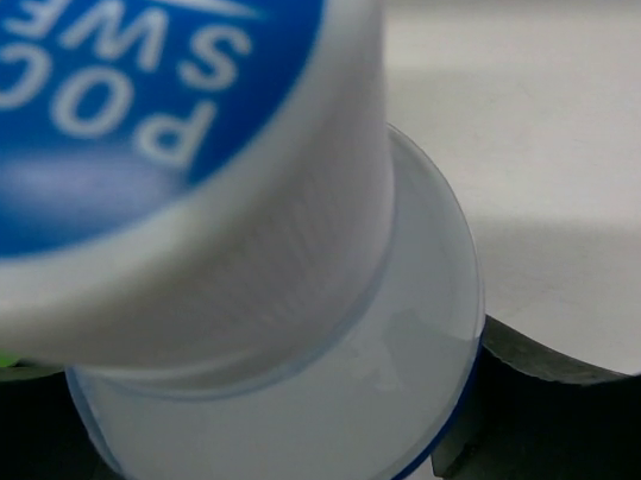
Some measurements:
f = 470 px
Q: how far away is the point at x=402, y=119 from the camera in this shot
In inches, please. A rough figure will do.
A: 10 inches.
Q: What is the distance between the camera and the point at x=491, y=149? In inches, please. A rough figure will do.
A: 9 inches.
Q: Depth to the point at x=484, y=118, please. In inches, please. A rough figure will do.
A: 10 inches.
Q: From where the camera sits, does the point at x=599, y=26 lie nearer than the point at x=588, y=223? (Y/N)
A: N.
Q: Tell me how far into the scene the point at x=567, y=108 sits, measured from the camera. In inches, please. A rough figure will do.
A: 9 inches.
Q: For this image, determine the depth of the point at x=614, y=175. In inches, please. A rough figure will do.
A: 9 inches.
